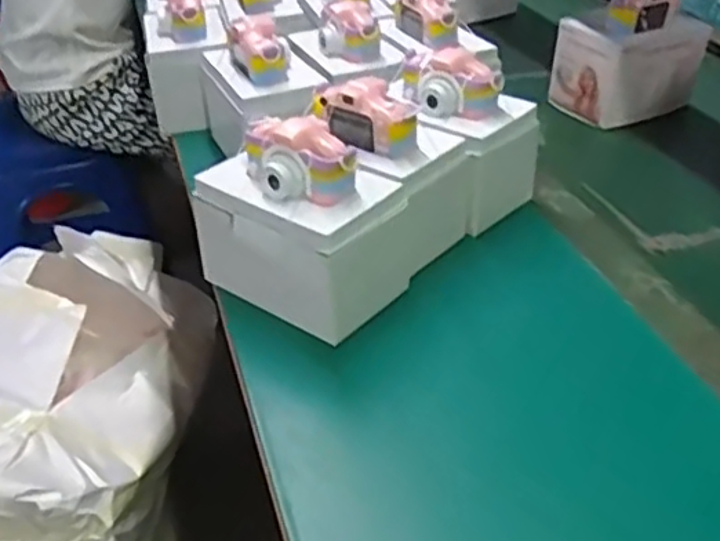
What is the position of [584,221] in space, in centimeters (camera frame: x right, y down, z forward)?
(20.4, -4.5, 72.8)

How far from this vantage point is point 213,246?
2.064 feet

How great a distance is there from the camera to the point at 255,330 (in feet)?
1.963

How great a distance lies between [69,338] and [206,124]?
20.64 inches

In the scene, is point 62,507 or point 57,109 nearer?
point 62,507

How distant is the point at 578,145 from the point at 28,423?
82.2 centimetres

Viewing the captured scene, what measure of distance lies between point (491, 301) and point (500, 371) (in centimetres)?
7.3

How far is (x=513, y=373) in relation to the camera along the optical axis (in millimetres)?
560

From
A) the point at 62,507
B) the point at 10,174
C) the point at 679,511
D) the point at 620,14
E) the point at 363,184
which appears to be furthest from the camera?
the point at 10,174

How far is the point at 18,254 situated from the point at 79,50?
14.94 inches

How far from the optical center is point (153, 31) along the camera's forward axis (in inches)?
35.90

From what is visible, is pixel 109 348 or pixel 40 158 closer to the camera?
pixel 109 348

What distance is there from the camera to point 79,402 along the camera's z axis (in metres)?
1.172

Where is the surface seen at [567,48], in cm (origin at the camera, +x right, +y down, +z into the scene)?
(24.2, -25.8, 93.0)

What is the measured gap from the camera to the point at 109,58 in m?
1.450

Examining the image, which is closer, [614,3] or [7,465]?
[614,3]

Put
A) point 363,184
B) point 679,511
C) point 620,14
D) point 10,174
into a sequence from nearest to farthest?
1. point 679,511
2. point 363,184
3. point 620,14
4. point 10,174

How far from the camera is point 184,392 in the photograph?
4.075 ft

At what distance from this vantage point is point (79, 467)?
1068 mm

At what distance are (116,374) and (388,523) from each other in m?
0.852

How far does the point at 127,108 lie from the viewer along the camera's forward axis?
1.462 m

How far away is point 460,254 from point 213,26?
0.441 meters

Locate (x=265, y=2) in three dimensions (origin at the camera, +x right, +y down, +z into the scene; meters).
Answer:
(-0.113, -0.322, 0.961)
